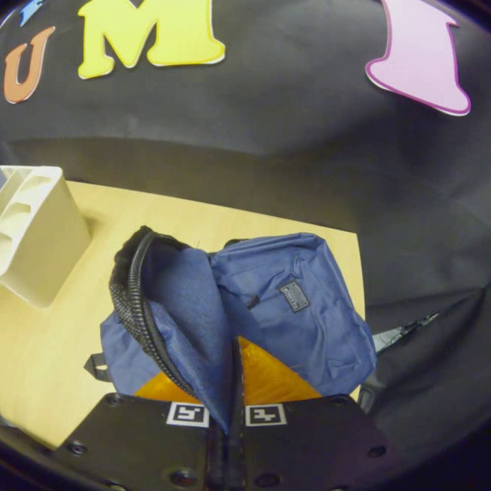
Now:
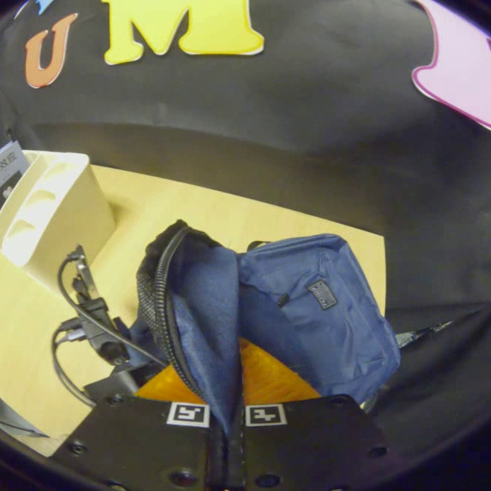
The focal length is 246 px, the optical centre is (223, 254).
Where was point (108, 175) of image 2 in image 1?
[82, 190]
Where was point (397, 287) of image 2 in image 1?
[374, 284]
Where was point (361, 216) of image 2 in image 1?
[331, 215]
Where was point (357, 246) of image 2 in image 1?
[332, 245]
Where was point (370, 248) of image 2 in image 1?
[343, 246]
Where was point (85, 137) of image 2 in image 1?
[59, 152]
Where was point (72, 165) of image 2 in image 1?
[46, 178]
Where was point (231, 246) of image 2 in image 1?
[200, 247]
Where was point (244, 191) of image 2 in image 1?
[214, 198]
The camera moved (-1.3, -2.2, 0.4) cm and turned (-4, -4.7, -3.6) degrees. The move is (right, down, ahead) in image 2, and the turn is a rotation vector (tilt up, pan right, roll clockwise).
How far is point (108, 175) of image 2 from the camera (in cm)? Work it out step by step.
Same point in image 1: (82, 190)
Lens distortion: too large to triangulate
Depth by eye ≈ 60.7 cm
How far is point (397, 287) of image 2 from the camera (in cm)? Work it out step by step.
Same point in image 1: (374, 284)
Lens distortion: too large to triangulate
Depth by eye ≈ 47.7 cm
